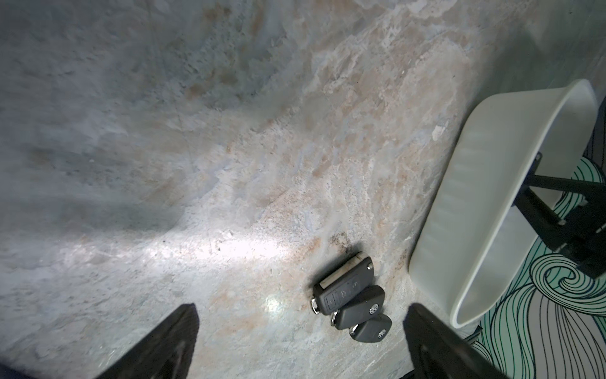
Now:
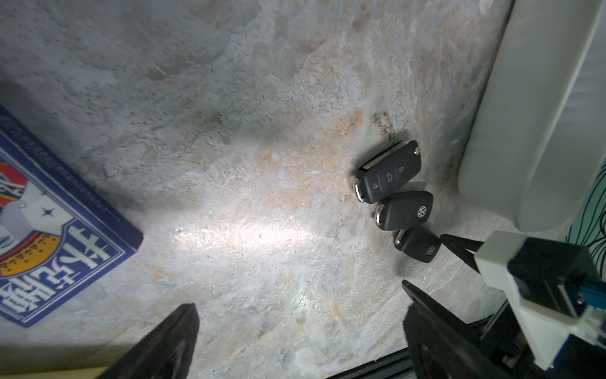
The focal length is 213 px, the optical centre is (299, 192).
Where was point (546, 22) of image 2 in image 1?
[484, 161]
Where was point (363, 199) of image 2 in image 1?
[318, 311]
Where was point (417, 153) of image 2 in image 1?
[370, 267]
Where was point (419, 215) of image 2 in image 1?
[371, 312]
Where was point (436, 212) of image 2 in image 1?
[389, 295]
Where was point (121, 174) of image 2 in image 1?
[59, 350]
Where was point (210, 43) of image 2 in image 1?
[163, 220]
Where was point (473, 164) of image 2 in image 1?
[422, 261]
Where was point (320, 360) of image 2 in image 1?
out of view
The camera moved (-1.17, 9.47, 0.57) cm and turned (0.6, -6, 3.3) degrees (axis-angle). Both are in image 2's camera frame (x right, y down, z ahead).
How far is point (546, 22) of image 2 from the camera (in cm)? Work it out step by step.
In image 1: (484, 161)
Lens distortion: small, but non-square pixels can throw off triangulation
Estimated depth ≈ 17.4 cm
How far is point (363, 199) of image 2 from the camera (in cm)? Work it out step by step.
In image 1: (318, 311)
Lens distortion: small, but non-square pixels can throw off triangulation
Estimated depth ≈ 18.0 cm
